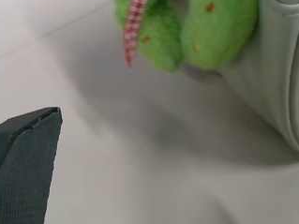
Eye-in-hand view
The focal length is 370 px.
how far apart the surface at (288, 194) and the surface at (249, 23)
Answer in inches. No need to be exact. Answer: 3 inches
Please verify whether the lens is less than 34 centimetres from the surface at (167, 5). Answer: Yes
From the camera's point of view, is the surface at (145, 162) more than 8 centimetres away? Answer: Yes
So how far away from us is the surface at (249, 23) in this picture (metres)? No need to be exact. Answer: 0.13 metres
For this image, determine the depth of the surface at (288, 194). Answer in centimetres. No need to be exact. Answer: 15 centimetres
